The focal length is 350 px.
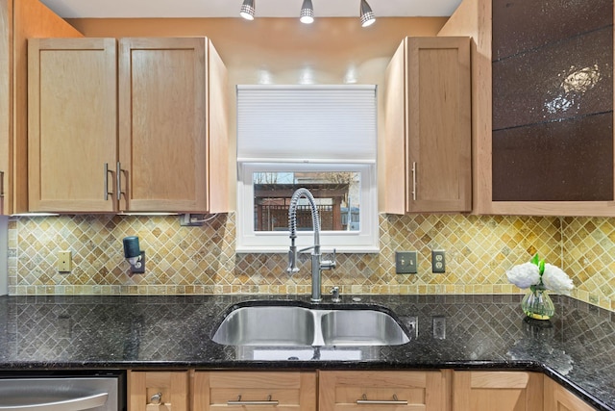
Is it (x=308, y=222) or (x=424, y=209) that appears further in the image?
(x=308, y=222)

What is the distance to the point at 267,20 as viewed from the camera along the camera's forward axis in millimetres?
1851

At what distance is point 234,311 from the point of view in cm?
167

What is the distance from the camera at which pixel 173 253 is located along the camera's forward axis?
1.81 meters

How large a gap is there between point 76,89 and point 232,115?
685 mm

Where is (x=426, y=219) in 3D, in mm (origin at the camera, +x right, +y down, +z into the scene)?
(611, 74, 1812)

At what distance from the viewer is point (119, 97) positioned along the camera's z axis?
148 centimetres

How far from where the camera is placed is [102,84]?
1.48 m

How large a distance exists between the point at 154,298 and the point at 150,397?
2.39 feet

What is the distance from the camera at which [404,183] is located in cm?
151

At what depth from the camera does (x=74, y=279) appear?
1.80 m

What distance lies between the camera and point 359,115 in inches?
73.2

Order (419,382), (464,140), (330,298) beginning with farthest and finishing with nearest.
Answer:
(330,298)
(464,140)
(419,382)

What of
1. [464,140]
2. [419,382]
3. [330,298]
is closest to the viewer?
[419,382]

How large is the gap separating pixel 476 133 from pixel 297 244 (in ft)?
3.28

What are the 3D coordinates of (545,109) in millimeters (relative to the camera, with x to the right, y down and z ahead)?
(861, -348, 1273)

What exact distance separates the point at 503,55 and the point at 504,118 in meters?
0.25

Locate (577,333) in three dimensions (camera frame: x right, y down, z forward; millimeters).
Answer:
(1001, 475, 1308)

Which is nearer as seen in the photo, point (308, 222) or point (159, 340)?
point (159, 340)

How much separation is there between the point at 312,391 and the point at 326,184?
1073 millimetres

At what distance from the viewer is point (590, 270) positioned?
5.31 ft

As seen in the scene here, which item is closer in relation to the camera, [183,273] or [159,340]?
[159,340]

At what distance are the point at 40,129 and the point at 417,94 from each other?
62.4 inches
